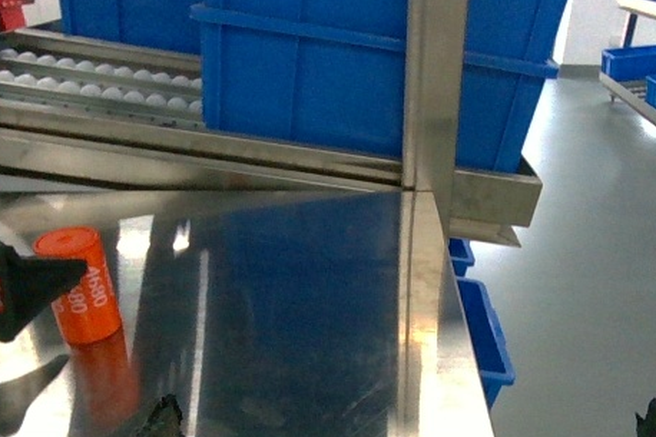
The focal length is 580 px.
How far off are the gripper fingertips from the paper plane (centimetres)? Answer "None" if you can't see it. None
